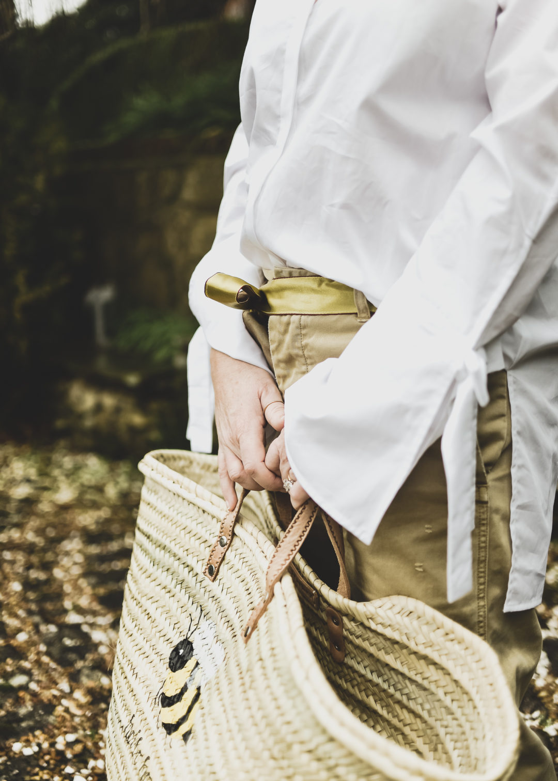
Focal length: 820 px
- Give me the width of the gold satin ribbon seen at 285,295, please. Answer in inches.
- 1.6 inches
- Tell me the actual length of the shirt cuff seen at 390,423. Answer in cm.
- 29.8 centimetres
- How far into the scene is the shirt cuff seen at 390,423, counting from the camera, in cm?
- 76.2 centimetres
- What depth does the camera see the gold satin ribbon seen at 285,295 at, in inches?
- 35.9 inches
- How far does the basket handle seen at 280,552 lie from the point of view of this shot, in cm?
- 83.3 centimetres
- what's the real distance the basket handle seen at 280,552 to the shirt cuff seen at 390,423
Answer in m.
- 0.183 metres
